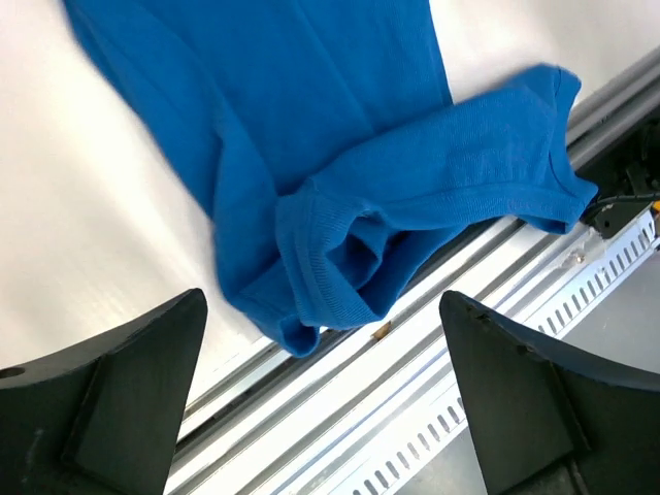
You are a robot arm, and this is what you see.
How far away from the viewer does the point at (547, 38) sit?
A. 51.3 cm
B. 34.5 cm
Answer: B.
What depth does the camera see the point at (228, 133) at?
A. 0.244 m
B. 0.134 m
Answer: A.
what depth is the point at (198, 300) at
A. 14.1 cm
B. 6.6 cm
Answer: A.
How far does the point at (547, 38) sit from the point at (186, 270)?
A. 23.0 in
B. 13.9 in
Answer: B.
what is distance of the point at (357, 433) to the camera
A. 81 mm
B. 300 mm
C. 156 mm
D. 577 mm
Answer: B.
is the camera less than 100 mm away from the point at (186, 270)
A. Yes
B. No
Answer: B.
